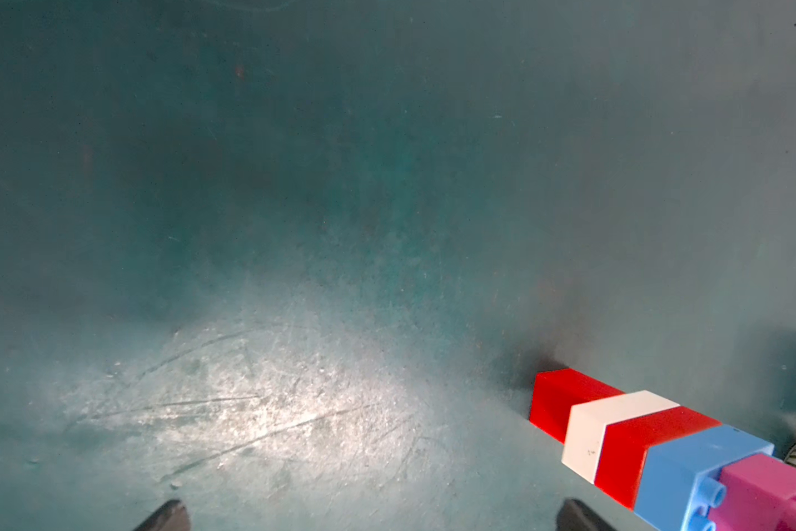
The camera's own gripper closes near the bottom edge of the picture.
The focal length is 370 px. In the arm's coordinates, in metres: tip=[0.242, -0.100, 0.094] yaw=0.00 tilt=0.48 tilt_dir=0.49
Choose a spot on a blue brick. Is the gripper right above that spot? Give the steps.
Blue brick: pixel (679, 492)
Spot straight below the gripper: (295, 394)
Error right in the picture ≈ 0.138 m
Error up in the picture ≈ -0.031 m
Picture right, in the arm's axes = (cos(yaw), sin(yaw)) = (cos(0.00), sin(0.00)) = (1.000, 0.000)
Picture up, in the arm's axes = (-sin(yaw), cos(yaw)) = (0.000, 1.000)
Move = error right * picture right + error up * picture up = 0.138 * (1.000, 0.000) + (-0.031) * (0.000, 1.000) = (0.138, -0.031) m
New position = tip + move = (0.242, -0.100) + (0.138, -0.031) = (0.380, -0.131) m
Distance to move = sqrt(0.138^2 + (-0.031)^2) = 0.141 m
Lined up (within 0.02 m)? 0.141 >= 0.02, so no
